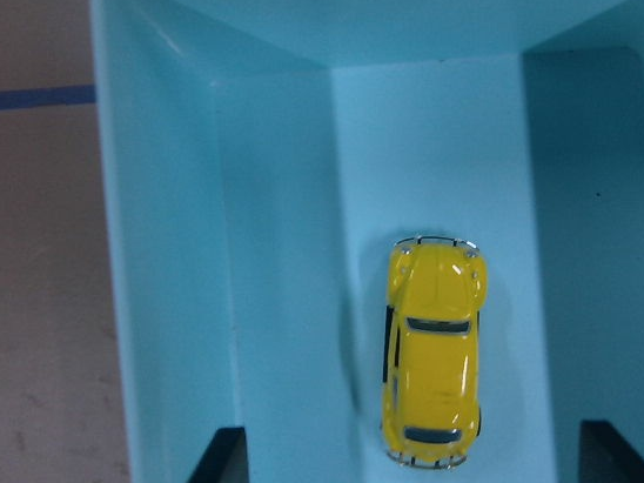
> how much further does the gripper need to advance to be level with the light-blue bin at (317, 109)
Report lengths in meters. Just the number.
0.133
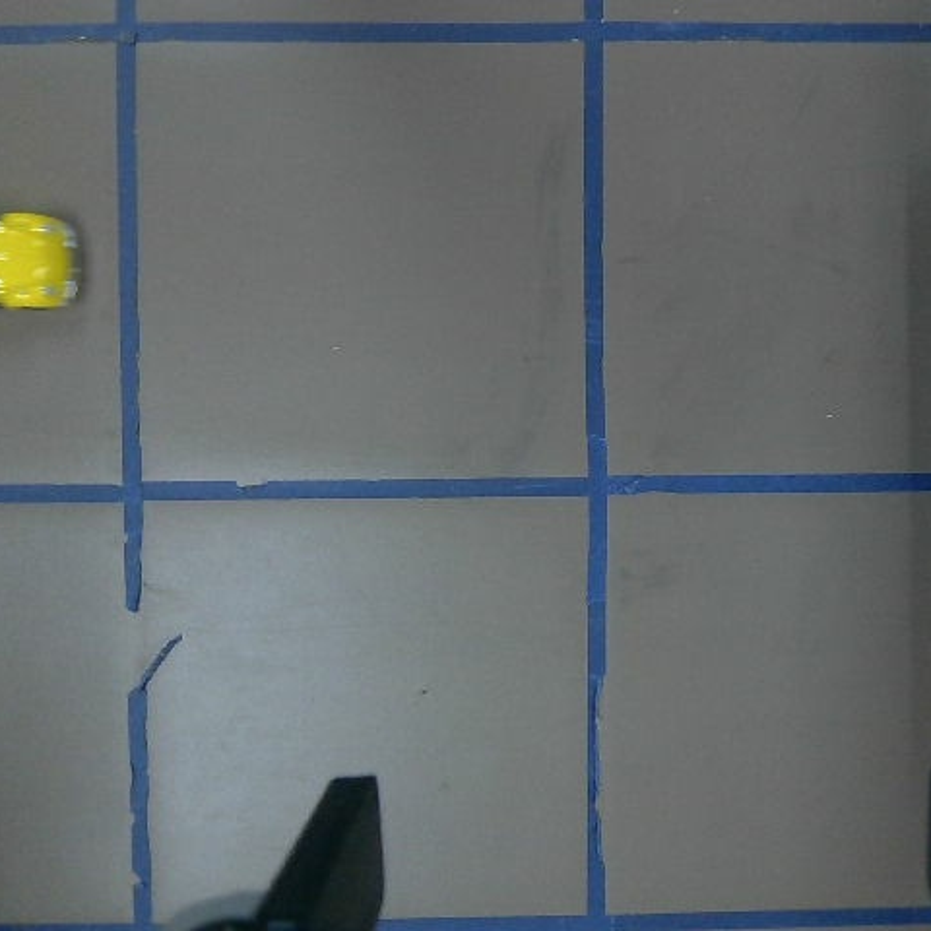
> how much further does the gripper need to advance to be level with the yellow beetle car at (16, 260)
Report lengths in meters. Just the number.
0.306
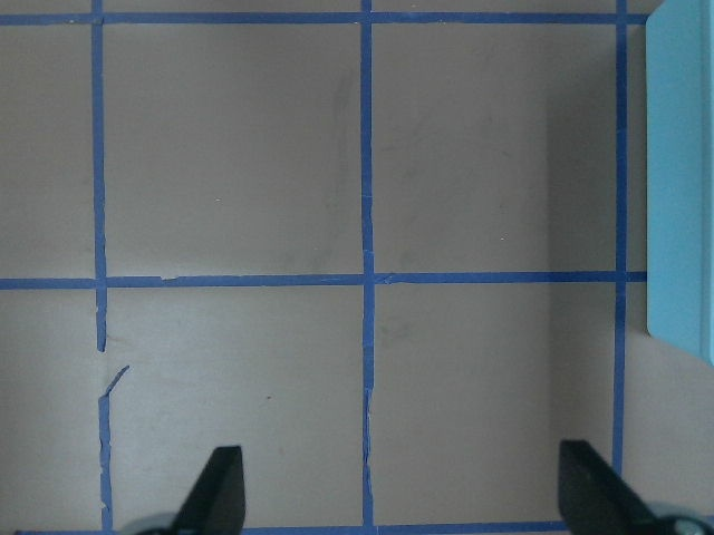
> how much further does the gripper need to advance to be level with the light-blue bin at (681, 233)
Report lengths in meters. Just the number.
0.278
